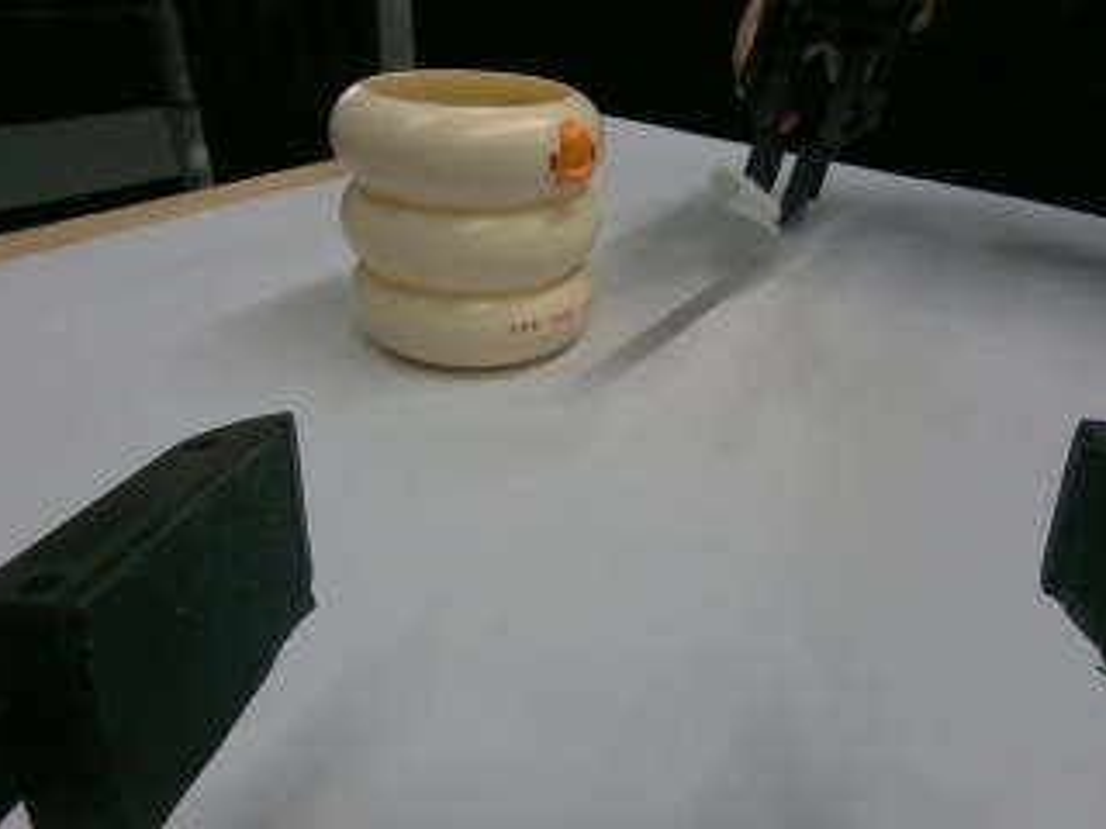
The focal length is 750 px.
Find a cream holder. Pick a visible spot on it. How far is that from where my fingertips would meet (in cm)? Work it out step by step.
Where the fingertips would meet: pixel (668, 464), depth: about 11.4 cm
Cream holder: pixel (468, 215), depth: about 26.7 cm
Ahead = object depth - fingertip depth = 26.7 - 11.4 = 15.3 cm
Right of the fingertips: about -5.8 cm
Down from the fingertips: about -7.8 cm
Distance = sqrt(ahead^2 + right^2 + down^2) = sqrt(15.3^2 + (-5.8)^2 + (-7.8)^2) = 18.1 cm
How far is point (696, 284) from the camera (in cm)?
39.3
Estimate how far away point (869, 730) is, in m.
0.18
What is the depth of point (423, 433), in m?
0.27
